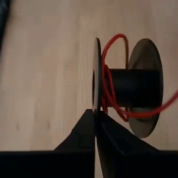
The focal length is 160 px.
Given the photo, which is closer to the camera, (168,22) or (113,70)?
(113,70)

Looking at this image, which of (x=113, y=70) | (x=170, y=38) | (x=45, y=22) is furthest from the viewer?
(x=45, y=22)

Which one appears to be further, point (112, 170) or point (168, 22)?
point (168, 22)

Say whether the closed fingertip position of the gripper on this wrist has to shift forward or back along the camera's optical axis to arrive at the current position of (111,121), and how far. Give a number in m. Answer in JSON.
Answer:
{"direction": "back", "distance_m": 0.023}

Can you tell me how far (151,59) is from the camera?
0.11 m

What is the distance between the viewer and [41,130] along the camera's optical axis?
0.27m

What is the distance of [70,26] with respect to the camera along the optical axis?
1.042 feet

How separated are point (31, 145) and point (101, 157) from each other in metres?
0.22

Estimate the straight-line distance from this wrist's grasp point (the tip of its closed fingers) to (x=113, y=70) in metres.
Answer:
0.04

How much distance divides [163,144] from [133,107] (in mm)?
117

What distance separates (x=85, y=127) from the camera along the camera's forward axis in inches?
3.06

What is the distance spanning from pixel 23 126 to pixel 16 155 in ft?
0.92

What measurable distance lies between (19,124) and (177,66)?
0.913ft

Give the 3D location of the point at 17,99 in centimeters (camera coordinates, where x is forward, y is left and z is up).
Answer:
(31.4, 14.3, -2.1)

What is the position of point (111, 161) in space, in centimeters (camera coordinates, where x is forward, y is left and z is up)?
(7.2, -1.0, -3.2)

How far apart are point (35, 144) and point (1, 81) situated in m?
0.17

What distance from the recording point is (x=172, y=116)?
20.5cm

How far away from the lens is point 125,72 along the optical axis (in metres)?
0.12

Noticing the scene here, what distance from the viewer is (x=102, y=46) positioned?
0.28 meters

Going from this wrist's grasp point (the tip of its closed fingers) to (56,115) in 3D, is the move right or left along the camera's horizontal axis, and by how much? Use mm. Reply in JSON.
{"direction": "left", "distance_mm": 61}

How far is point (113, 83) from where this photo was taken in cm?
11.1

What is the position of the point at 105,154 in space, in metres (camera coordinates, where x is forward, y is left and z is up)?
(0.080, -0.008, -0.033)

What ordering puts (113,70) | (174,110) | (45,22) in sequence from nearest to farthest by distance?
(113,70), (174,110), (45,22)

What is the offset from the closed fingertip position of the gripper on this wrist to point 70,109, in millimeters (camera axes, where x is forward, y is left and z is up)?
(153, 35, -15)

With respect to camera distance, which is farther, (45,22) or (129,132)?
(45,22)

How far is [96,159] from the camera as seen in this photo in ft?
0.73

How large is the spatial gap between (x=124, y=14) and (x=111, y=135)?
0.844 ft
